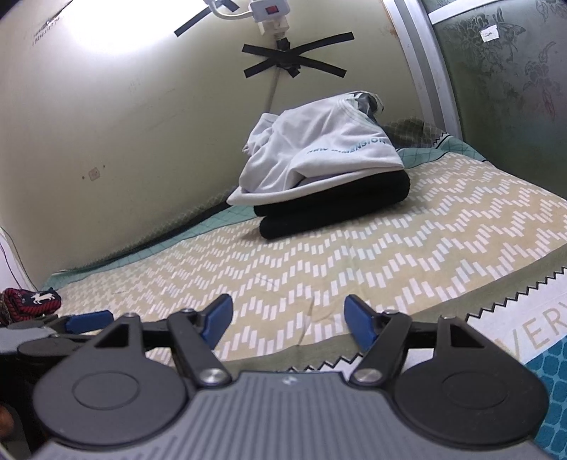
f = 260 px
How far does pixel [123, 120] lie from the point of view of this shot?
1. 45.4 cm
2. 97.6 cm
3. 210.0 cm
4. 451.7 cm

1.

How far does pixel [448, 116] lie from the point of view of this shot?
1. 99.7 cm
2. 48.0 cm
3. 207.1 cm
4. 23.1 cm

2.

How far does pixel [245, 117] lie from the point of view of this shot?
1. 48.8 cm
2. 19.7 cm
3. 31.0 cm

1.

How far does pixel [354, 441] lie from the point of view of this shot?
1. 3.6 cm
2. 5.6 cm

1.

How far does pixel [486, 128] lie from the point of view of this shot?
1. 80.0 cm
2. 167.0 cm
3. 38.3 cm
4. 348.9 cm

3.

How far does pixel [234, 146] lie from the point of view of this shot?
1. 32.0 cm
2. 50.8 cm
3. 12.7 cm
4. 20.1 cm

2.

